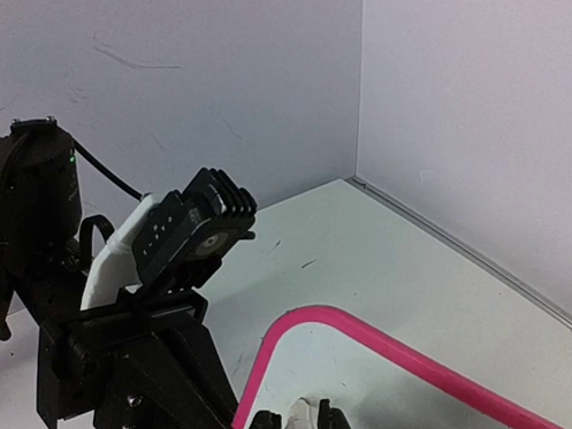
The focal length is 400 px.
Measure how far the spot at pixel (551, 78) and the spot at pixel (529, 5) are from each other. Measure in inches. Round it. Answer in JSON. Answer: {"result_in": 4}
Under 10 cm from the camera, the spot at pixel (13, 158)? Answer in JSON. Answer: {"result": false}
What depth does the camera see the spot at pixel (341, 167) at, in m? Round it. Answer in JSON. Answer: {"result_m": 0.74}
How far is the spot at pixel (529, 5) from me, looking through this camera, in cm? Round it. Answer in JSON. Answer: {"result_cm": 36}
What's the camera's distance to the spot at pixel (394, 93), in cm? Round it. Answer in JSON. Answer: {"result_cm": 61}
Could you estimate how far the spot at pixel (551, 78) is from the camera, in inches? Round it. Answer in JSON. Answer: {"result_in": 15}
